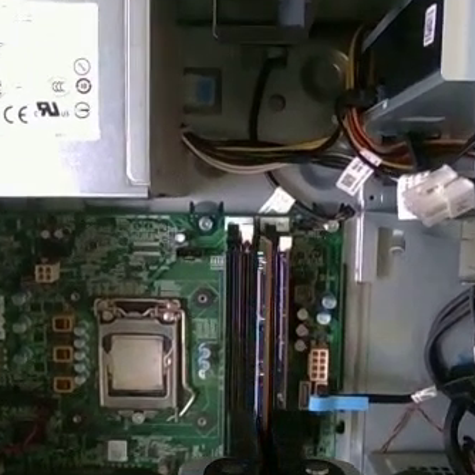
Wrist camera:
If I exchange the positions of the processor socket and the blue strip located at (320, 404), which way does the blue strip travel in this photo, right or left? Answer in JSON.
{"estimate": "left"}
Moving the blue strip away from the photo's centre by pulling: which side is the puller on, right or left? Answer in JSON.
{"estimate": "right"}
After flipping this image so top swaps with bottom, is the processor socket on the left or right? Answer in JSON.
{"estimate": "left"}
